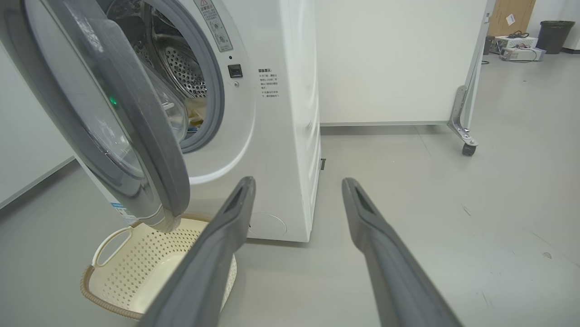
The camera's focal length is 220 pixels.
<question>Guess how far pixel <358, 136> is from the lens. [cm] Roughly is fine. Spell it out.</question>
<answer>one hundred three centimetres</answer>
<question>Determine the distance from pixel <44, 240> to pixel <433, 119>. [cm] Roughly is fine. Spell it out.</question>
<answer>one hundred forty-seven centimetres</answer>
<question>Depth to pixel <433, 119>, please. [cm] Roughly is fine. Spell it out.</question>
<answer>ninety-three centimetres</answer>
<question>What distance is pixel <408, 80> from the camera at? [cm] Roughly is fine. Spell it out.</question>
<answer>eighty-five centimetres</answer>
<question>Given 82 centimetres, is pixel <509, 54> nearer the camera than that?</question>
<answer>no</answer>
<question>Who's closer to the camera, pixel <44, 240> or pixel <86, 194>?</question>
<answer>pixel <44, 240></answer>
